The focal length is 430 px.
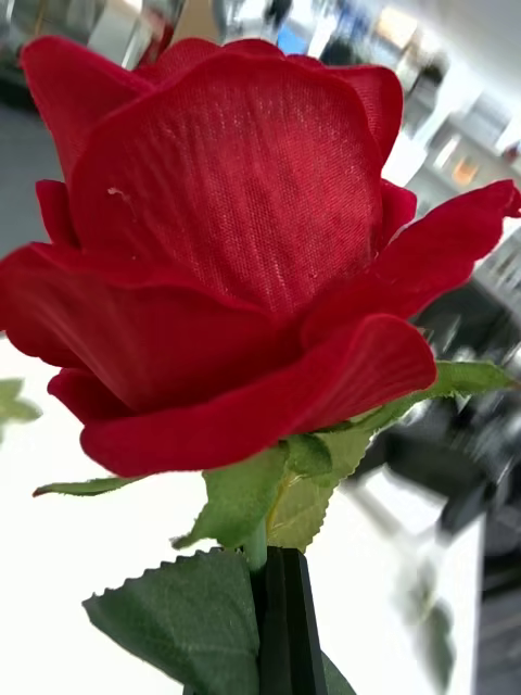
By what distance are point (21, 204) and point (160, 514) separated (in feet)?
7.031

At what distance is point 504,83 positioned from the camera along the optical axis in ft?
14.550

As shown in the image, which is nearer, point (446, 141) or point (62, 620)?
point (62, 620)

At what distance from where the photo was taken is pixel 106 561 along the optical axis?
40.8 cm

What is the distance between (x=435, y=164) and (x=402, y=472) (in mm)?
5384

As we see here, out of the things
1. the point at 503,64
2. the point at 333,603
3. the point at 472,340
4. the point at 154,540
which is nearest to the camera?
the point at 154,540

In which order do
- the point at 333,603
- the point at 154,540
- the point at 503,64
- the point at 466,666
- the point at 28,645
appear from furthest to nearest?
the point at 503,64 > the point at 466,666 > the point at 333,603 > the point at 154,540 > the point at 28,645

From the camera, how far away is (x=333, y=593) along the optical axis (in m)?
0.534

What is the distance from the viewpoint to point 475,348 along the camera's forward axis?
2.027 meters

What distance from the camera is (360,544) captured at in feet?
2.056

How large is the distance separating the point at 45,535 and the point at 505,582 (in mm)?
1306

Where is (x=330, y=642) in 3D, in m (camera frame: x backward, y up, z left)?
(-0.482, -0.337, -0.083)

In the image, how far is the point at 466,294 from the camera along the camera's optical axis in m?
1.960

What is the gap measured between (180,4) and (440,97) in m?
3.145

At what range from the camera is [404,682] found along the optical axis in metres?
0.498

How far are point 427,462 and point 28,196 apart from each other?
2433 millimetres

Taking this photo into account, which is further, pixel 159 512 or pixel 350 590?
pixel 350 590

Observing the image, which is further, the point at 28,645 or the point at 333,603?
the point at 333,603

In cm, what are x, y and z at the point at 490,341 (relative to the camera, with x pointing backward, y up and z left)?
(-199.7, 3.0, -109.4)

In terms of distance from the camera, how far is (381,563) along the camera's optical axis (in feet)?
2.041

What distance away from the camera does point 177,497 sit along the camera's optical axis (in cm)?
50.6

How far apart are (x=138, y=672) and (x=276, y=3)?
254.6 cm

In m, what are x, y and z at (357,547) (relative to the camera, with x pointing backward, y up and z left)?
(-0.616, -0.292, -0.145)
